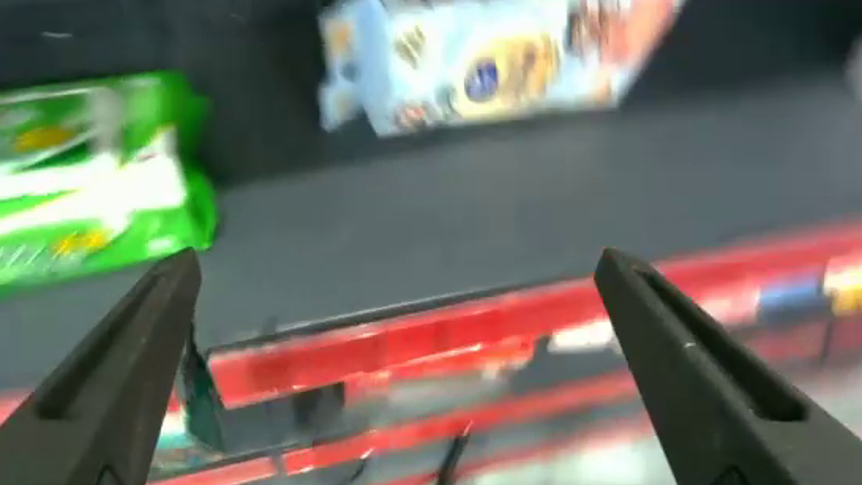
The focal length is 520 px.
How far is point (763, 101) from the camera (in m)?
0.430
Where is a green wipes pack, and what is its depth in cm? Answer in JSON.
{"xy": [32, 185], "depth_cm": 29.1}
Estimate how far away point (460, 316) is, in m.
0.341
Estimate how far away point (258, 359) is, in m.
0.321
